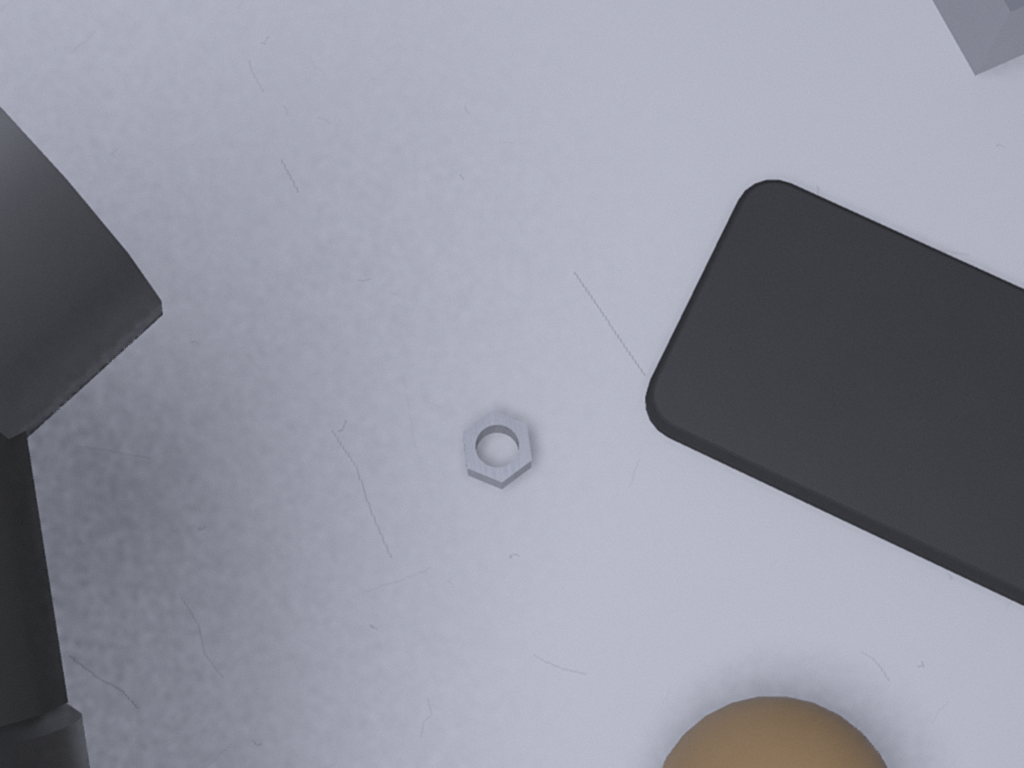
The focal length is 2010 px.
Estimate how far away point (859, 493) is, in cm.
49.5
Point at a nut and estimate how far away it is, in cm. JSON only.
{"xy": [491, 427], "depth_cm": 50.0}
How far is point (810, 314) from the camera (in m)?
0.507
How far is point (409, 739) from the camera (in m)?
0.487
